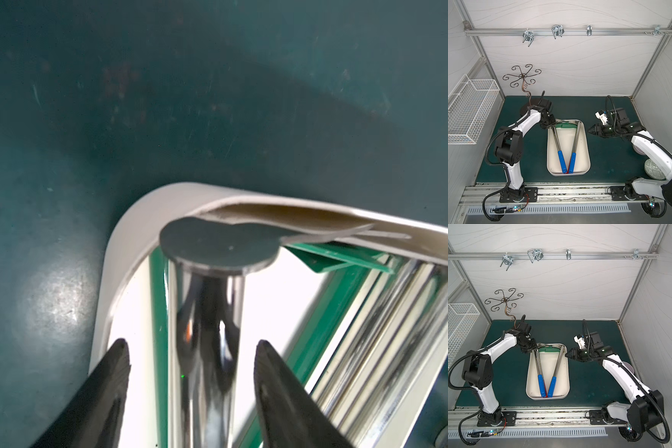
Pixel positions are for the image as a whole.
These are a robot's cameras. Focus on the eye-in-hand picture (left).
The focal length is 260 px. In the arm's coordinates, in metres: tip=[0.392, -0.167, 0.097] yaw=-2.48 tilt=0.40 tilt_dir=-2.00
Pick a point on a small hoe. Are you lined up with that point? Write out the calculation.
Small hoe: at (206, 298)
Spot straight below the gripper: (191, 357)
Gap right in the picture ≈ 0.002 m
Gap up in the picture ≈ 0.028 m
Picture right, in the arm's axes = (cos(yaw), sin(yaw)) = (cos(-2.48), sin(-2.48)) = (-0.789, -0.614)
Picture up, in the arm's axes = (-sin(yaw), cos(yaw)) = (0.614, -0.789)
Move = gap right · picture right + gap up · picture up = 0.002 · (-0.789, -0.614) + 0.028 · (0.614, -0.789) = (0.016, -0.023) m
New position = tip + move = (0.392, -0.167) + (0.016, -0.023) = (0.408, -0.190) m
Length of the move = √(0.016² + (-0.023)²) = 0.028 m
Lined up (within 0.02 m)? 0.028 ≥ 0.02, so no
